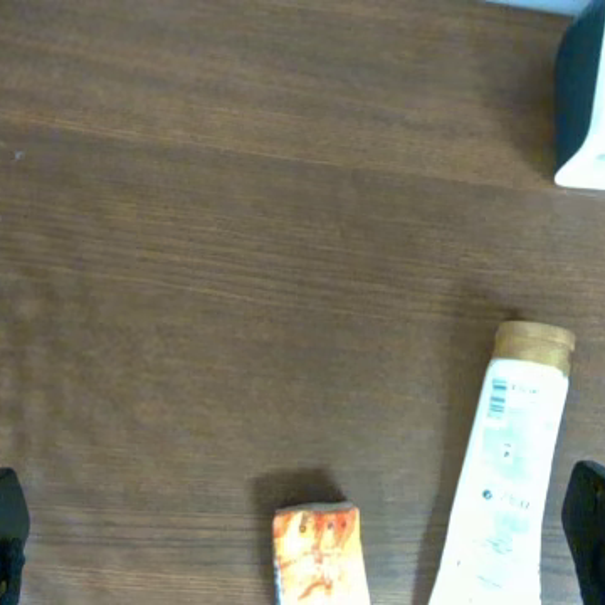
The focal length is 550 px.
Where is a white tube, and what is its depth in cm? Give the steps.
Location: (489, 563)
Edges: (465, 461), (548, 472)
Size in the image = √((548 - 465)² + (472 - 461)²) = 84 px
Real size ≈ 5.0 cm
Depth = focal length × real size / size in the image = 550 × 5.0 / 84 = 32.7 cm
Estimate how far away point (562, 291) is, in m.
0.40
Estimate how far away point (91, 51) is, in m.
0.39
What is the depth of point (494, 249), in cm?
39.5
